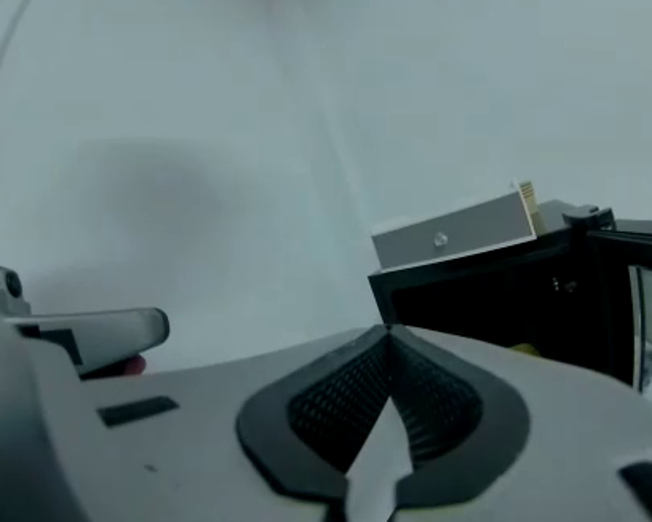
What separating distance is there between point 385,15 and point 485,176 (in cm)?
63.5

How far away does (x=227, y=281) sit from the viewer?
605mm

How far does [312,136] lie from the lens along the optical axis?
0.788 metres

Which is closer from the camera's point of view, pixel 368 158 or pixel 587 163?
pixel 587 163

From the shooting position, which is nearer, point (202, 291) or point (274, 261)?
point (202, 291)

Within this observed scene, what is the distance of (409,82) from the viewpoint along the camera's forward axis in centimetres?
53.9

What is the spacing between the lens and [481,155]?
47.9 cm

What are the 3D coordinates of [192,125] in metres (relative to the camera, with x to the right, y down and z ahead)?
(-0.384, -0.346, 0.581)

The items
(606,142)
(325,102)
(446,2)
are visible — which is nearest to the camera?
(606,142)

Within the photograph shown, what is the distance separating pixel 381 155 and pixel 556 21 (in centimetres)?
63.5

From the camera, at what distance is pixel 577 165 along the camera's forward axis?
0.332 m

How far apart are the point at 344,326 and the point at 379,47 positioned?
36.56 inches

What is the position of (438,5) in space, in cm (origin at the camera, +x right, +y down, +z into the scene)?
(28.5, -73.9, 40.2)

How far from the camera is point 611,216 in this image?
0.145 metres

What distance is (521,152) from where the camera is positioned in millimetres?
411

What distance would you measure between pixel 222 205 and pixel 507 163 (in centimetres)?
73.9

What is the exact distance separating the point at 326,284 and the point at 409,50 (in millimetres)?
786

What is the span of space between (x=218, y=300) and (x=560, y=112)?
93.6 cm

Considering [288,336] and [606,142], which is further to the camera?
[288,336]

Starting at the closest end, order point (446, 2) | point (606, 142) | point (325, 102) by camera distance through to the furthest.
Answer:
point (606, 142) < point (446, 2) < point (325, 102)

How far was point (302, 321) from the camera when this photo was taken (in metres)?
0.721

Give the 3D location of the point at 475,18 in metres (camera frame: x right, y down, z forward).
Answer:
(0.367, -0.648, 0.355)

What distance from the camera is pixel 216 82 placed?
0.631m
